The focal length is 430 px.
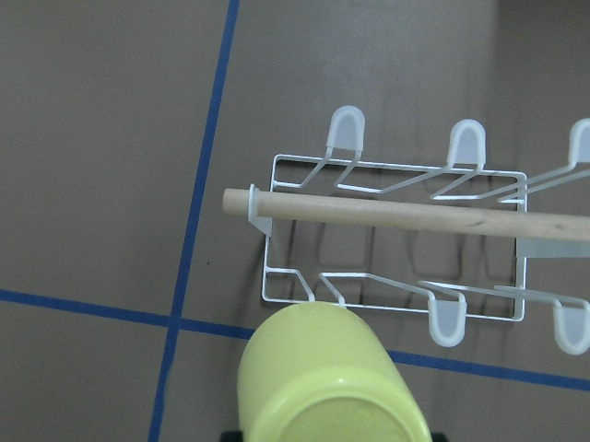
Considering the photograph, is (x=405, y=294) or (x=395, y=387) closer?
(x=395, y=387)

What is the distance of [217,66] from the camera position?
409 millimetres

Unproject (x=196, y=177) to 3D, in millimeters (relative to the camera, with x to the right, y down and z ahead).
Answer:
(-93, -40, 398)

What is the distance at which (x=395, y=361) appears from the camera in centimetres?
37.8

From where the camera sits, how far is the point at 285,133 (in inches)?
15.80

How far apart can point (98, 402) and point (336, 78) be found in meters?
0.368

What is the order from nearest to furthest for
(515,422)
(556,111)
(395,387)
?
(395,387), (515,422), (556,111)

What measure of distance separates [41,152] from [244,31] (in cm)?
22.5

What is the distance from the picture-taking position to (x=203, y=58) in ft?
1.345

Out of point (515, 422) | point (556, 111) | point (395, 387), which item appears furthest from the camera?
point (556, 111)

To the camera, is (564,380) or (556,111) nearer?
(564,380)

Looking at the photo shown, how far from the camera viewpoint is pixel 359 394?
0.391ft

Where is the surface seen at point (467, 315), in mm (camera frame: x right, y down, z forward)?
(150, 84, 371)

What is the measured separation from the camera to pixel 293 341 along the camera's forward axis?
0.480 feet

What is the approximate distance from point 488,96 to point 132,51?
1.126 ft

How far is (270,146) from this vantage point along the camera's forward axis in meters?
0.400

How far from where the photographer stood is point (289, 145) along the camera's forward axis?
40.0cm

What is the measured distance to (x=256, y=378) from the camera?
13.7 centimetres

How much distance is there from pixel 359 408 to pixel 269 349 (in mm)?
40

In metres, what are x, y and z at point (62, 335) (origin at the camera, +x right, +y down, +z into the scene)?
(-0.211, 0.105, 0.384)

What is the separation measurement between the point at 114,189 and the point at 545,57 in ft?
1.401

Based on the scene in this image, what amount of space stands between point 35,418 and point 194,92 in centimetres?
32.9
